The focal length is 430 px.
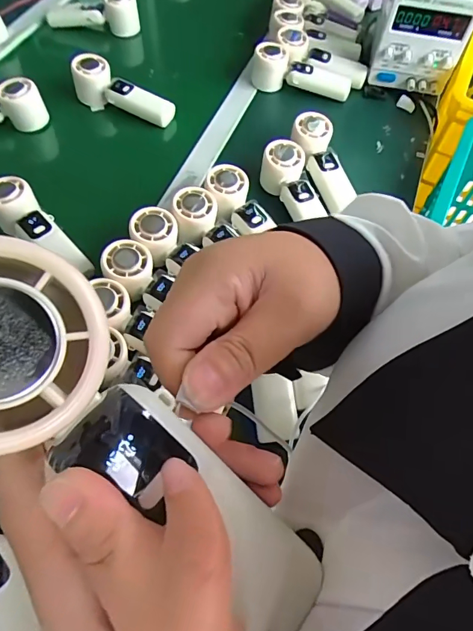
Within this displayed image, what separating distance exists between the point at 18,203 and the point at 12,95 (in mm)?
219

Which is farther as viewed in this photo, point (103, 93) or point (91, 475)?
point (103, 93)

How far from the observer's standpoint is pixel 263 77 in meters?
0.719

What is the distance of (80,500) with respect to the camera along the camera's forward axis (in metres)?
0.115

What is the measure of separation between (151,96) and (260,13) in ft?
1.424

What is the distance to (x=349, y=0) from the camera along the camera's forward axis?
2.785ft

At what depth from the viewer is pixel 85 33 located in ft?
2.650

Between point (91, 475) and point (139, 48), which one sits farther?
point (139, 48)

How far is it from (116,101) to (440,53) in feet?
1.701

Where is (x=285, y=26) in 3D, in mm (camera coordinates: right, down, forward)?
(84, -496, 733)

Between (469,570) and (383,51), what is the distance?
78.3 centimetres

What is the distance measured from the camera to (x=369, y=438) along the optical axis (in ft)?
0.533

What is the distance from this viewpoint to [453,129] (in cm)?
67.6

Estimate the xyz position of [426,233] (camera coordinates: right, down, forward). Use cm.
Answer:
(10.9, -4.7, 24.5)

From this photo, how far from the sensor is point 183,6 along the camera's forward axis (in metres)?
1.019

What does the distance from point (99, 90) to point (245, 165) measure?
0.254 meters

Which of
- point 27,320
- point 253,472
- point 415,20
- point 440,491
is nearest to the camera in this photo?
point 27,320

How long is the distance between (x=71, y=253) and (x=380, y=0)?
812 mm

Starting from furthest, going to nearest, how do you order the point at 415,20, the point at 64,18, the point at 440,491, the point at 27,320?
the point at 64,18 > the point at 415,20 > the point at 440,491 > the point at 27,320

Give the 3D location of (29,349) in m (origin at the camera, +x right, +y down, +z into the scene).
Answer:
(-0.052, 0.009, 0.108)

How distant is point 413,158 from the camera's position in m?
0.671

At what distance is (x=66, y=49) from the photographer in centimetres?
85.0

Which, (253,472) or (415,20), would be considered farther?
(415,20)
